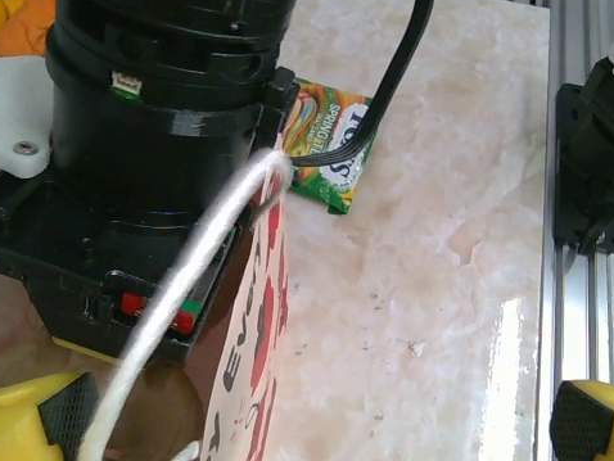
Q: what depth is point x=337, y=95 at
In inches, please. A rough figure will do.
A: 20 in
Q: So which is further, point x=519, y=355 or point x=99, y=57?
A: point x=519, y=355
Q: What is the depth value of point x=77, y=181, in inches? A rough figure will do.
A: 5 in
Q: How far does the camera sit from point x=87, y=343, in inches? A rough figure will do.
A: 7 in
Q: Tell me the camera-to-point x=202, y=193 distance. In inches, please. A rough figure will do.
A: 6 in
